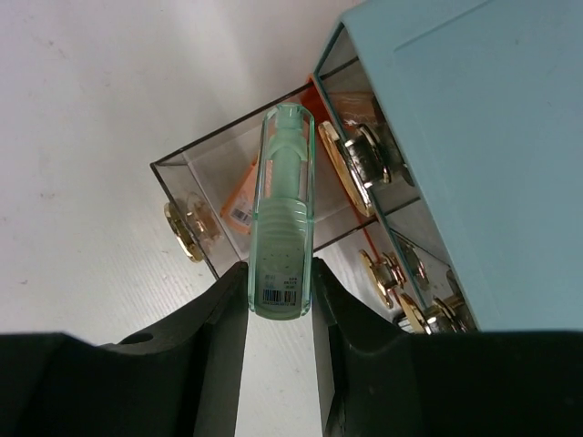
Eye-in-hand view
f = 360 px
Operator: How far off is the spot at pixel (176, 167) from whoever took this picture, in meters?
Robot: ~0.241 meters
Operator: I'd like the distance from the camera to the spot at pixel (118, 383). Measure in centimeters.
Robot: ~4.3 centimeters
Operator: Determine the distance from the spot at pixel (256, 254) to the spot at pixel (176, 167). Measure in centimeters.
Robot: ~13.4 centimeters
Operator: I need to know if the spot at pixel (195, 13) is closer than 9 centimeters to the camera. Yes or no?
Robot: No
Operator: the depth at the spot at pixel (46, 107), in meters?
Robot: ~0.229 meters
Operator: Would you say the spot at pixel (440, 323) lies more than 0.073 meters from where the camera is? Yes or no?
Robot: Yes
